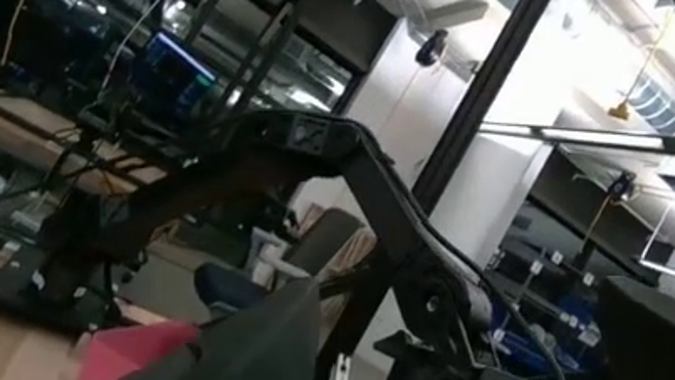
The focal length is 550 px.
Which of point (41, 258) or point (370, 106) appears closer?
point (41, 258)

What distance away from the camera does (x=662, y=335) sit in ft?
0.252

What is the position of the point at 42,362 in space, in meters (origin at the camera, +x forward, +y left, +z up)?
(0.591, 0.296, -0.175)

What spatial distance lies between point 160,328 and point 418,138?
3924 mm

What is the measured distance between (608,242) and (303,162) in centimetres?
485.7

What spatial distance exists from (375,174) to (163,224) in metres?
0.292

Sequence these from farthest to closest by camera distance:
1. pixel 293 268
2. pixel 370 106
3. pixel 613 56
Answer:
pixel 370 106 > pixel 613 56 > pixel 293 268

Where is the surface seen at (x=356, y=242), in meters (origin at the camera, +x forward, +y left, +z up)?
(2.613, -0.099, -0.254)

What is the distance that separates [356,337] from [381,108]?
374.4 cm

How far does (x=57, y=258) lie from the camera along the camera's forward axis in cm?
67.7

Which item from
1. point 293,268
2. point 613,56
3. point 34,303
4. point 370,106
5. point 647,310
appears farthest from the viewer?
point 370,106

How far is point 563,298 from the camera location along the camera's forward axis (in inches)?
170.01

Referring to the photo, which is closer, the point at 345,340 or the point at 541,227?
the point at 345,340

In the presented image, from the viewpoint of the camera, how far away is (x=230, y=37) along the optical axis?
4.027 m

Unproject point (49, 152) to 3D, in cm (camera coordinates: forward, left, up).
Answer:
(179.3, 86.4, 11.3)

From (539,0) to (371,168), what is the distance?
0.440m

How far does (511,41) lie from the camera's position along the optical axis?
2.472 feet

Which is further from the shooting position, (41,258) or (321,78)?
(321,78)

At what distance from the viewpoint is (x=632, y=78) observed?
3.128 m

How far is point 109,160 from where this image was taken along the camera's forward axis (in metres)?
2.007

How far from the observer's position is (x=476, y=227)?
4249 millimetres

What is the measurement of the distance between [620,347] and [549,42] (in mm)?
3747

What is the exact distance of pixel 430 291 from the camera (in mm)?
437
